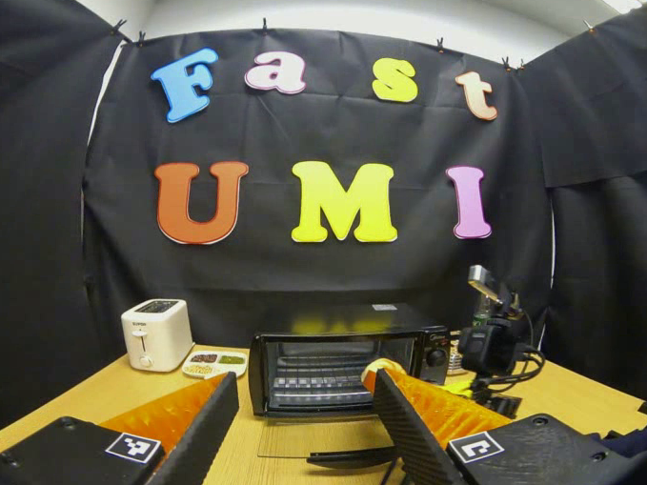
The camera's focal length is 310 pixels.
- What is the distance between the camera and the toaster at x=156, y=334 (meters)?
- 0.531 meters
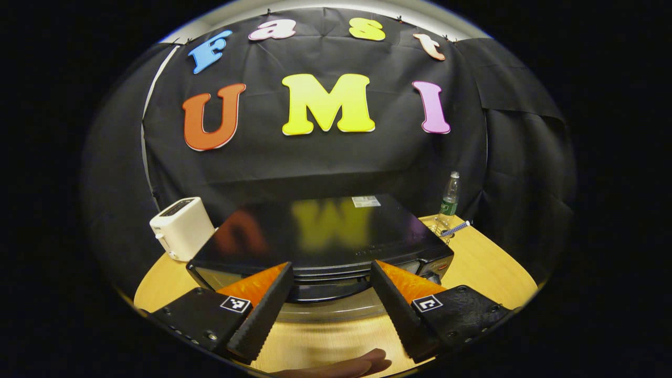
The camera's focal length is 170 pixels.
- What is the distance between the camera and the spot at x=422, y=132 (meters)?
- 0.550 meters
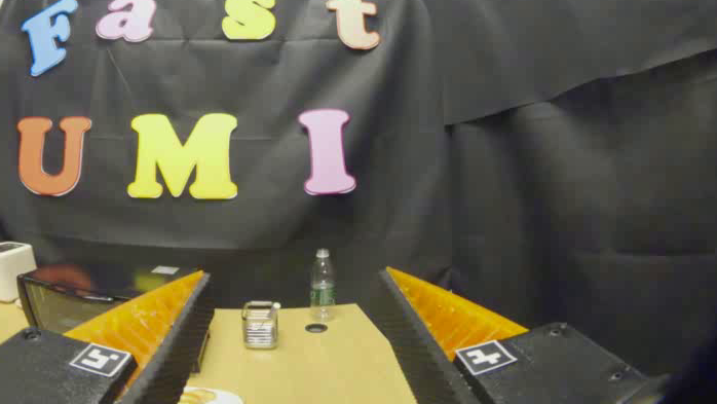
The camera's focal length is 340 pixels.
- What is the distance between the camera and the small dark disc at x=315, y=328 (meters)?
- 0.806 meters
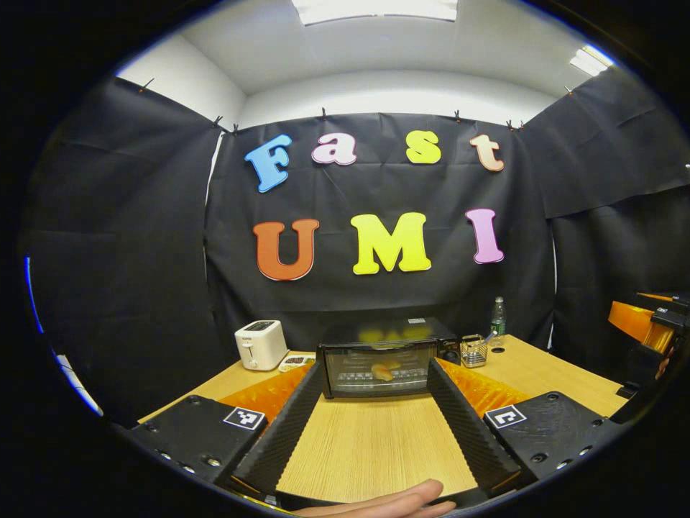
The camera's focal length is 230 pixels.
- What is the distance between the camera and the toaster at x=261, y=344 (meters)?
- 0.617 meters
